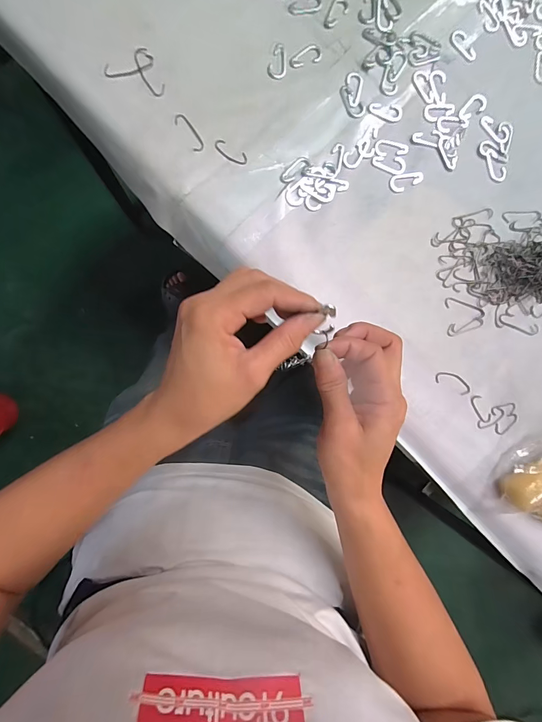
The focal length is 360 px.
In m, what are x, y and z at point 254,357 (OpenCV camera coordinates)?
(-0.010, -0.002, 0.214)

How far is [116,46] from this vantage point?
35.1cm

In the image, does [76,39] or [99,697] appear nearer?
[99,697]

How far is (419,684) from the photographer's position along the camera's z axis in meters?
0.254

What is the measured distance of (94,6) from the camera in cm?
35.1

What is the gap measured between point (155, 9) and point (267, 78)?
12.4 centimetres

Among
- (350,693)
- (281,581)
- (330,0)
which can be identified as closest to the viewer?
(350,693)

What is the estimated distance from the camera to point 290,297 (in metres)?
0.213

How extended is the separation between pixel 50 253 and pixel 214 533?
111.7 centimetres

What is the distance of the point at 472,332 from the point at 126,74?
0.445m

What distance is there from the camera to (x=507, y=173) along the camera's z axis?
0.398 m

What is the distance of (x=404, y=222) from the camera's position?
0.388m

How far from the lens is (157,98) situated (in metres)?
0.358

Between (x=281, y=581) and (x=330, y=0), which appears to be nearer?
(x=281, y=581)

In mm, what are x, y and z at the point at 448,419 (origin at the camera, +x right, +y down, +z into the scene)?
(191, 63, 385)

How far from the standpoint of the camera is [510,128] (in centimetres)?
39.8

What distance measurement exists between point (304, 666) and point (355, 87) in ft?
1.654

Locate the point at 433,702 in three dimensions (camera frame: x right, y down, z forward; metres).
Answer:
(0.114, 0.240, 0.251)

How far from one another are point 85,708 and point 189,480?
20.2cm

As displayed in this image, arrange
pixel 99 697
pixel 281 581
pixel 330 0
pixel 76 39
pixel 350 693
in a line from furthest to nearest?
pixel 330 0 > pixel 76 39 > pixel 281 581 > pixel 350 693 > pixel 99 697

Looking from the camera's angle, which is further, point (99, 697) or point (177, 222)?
point (177, 222)

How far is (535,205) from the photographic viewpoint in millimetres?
399

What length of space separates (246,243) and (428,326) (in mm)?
213
